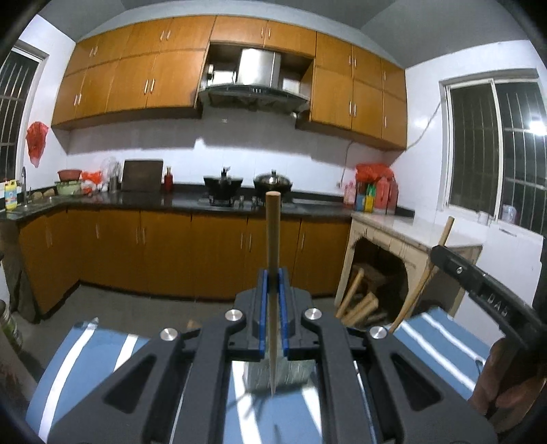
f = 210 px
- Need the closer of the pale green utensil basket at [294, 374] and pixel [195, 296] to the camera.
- The pale green utensil basket at [294, 374]
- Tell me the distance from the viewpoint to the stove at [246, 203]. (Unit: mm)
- 1537 millimetres
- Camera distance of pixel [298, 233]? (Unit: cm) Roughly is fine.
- 152 centimetres
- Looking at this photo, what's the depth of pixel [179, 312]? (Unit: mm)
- 1334 millimetres
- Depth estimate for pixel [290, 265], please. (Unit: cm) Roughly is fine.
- 157 centimetres
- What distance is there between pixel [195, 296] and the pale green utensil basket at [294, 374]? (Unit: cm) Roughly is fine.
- 137 centimetres
